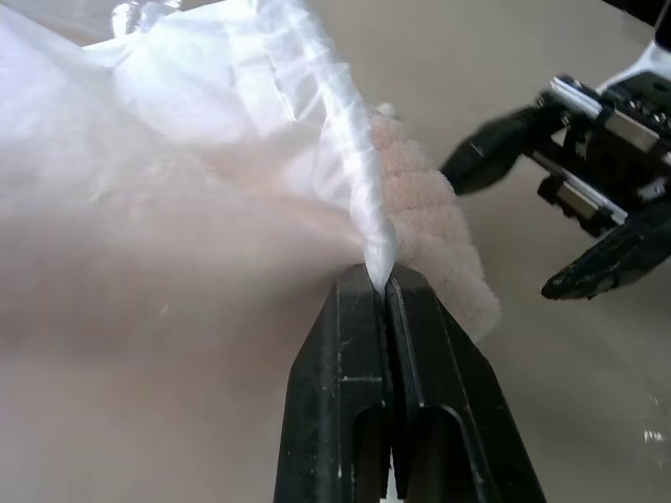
### Measure the straight-line distance from the surface at <427, 264> to the surface at <460, 159>.
(A) 0.22 m (B) 0.14 m (C) 0.06 m (D) 0.09 m
(D) 0.09 m

### In the actual world, the surface at <584, 87> is how far from the surface at <411, 354>?
(A) 0.18 m (B) 0.12 m
(A) 0.18 m

### What's the distance from my viewpoint to the surface at <584, 87>?
(A) 0.12 m (B) 0.18 m
(B) 0.18 m

### How far do you reckon the surface at <578, 85> is from the surface at <411, 249>?
(A) 0.09 m (B) 0.14 m
(B) 0.14 m

### Ranking the surface at <411, 249> and the surface at <460, 159> by distance from the camera, which comes out farther?
(A) the surface at <460, 159> (B) the surface at <411, 249>
(A) the surface at <460, 159>

### What depth does the camera see the surface at <411, 354> at?
(A) 0.06 m (B) 0.01 m (C) 0.02 m (D) 0.04 m
(A) 0.06 m

### quick q: the surface at <390, 169> under 0.07 m from the cam?
(A) No (B) Yes
(A) No

